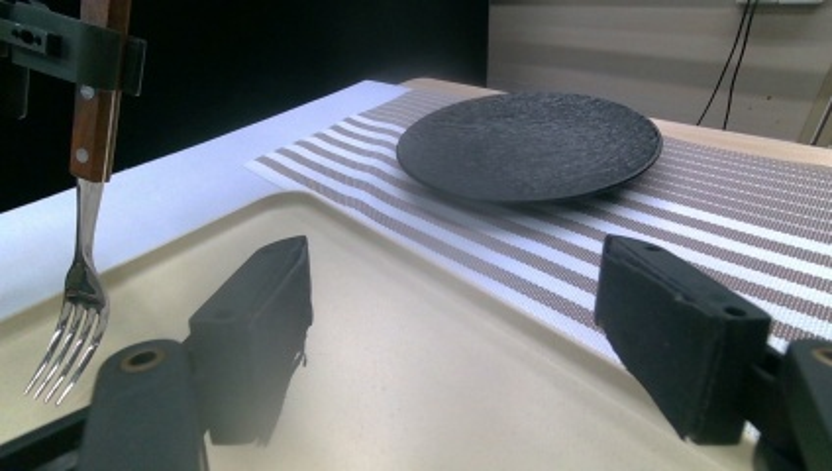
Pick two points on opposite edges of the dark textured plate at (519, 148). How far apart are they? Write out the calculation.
True size: about 19.9 cm
Edges: (399, 147), (660, 147)
Apparent size = 660 - 399 = 261 px
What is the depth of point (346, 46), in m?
0.902
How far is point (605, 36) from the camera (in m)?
1.341
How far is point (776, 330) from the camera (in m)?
0.197
